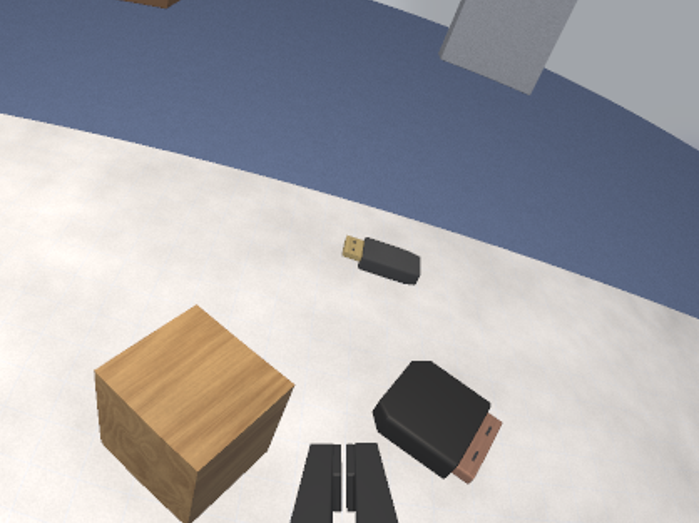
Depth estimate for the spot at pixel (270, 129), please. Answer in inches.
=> 65.4 in
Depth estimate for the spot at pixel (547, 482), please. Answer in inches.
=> 7.4 in
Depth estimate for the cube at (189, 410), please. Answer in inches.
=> 4.9 in
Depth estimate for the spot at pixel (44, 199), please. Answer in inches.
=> 8.6 in
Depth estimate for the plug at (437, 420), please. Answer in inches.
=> 7.2 in
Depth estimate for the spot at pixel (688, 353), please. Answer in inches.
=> 11.9 in
